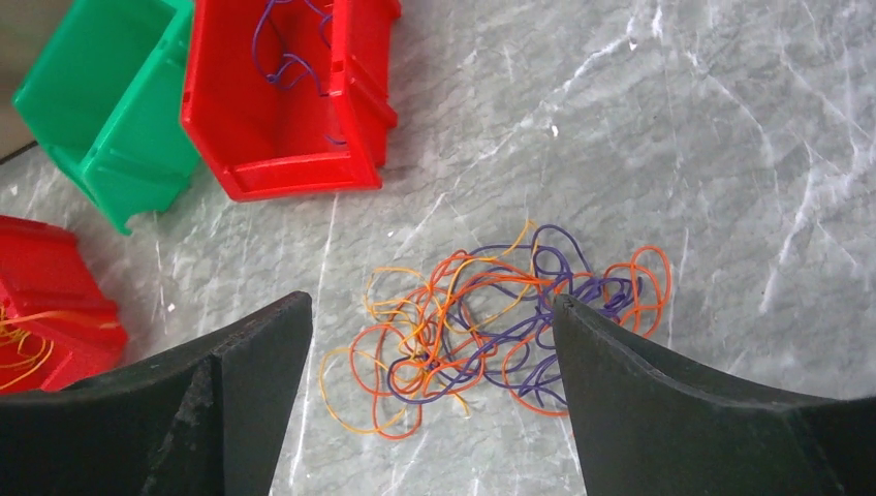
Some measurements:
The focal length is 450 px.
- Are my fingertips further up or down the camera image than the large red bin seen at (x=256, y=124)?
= down
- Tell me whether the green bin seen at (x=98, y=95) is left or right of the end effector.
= left
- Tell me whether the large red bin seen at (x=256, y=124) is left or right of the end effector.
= left
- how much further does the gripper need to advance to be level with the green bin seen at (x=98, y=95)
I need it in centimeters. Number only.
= 26.1
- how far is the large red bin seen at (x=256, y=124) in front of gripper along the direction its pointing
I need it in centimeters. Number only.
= 20.5
